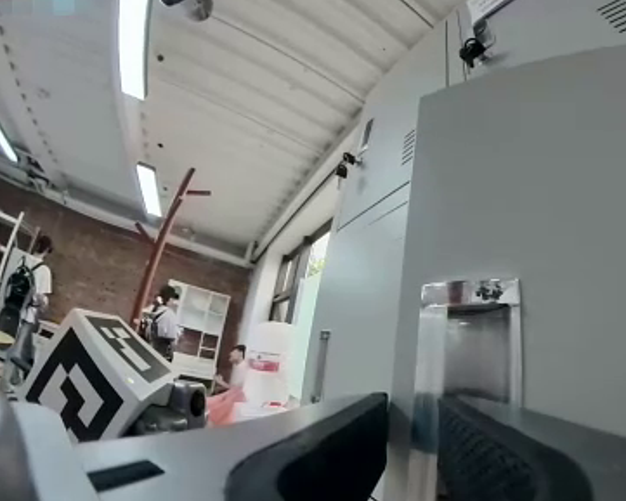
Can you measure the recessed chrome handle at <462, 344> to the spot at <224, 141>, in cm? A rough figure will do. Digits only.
295
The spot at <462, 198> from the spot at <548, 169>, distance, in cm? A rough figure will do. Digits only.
4
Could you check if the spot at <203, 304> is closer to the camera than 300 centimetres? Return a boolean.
False
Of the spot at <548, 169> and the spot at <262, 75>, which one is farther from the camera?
spot at <262, 75>
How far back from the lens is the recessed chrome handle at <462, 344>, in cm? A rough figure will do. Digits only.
9
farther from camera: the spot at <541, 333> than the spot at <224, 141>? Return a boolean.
False
